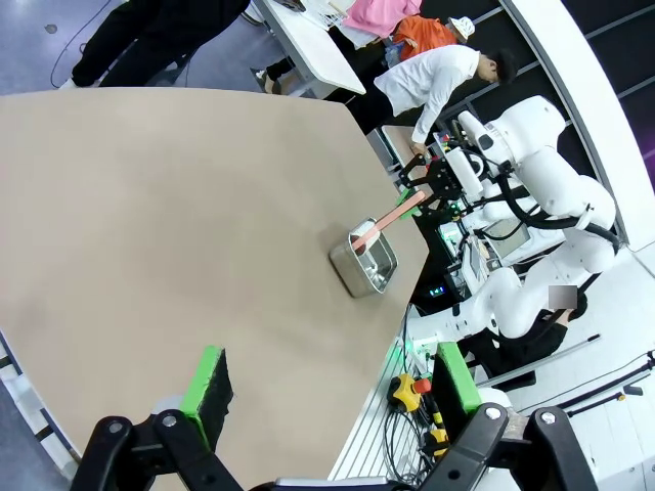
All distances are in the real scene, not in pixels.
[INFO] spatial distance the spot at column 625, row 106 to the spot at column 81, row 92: 515 cm
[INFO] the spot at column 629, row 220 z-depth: 361 cm
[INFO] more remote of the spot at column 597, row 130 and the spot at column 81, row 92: The spot at column 597, row 130
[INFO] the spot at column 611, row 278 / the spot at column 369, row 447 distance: 444 cm
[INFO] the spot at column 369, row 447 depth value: 77 cm
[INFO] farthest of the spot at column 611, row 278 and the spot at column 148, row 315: The spot at column 611, row 278
